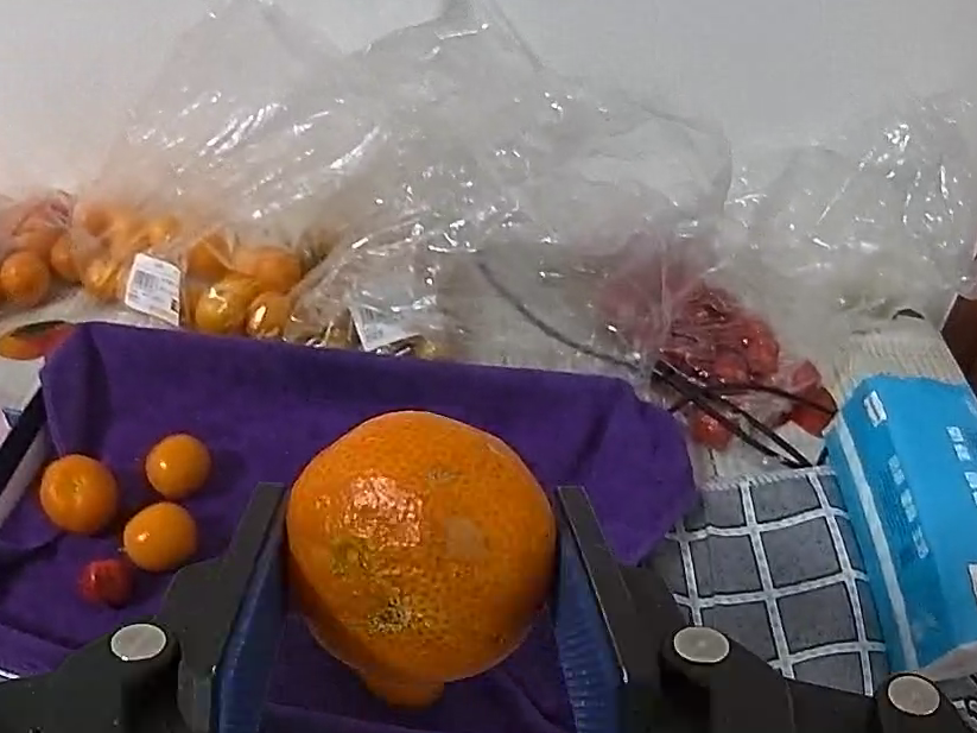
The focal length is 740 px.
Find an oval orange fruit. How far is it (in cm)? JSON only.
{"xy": [422, 531], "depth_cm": 9.7}
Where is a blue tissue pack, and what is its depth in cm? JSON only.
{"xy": [930, 494], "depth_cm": 27.7}
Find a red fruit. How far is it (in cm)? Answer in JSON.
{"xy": [106, 580], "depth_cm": 30.0}
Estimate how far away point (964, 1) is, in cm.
37.1
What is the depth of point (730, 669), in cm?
7.1
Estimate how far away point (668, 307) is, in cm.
37.3
